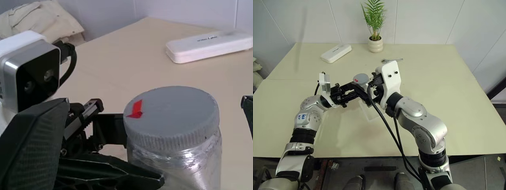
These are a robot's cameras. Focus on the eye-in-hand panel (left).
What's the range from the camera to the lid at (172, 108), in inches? Somewhere near 5.3 inches.
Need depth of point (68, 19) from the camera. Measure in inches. Maybe 41.6 inches.
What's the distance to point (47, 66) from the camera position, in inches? Depth: 6.7 inches.
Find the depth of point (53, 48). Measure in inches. Maybe 6.7 inches.
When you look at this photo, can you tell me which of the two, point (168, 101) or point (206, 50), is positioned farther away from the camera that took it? Looks like point (206, 50).
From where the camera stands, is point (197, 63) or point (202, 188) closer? Point (202, 188) is closer to the camera.
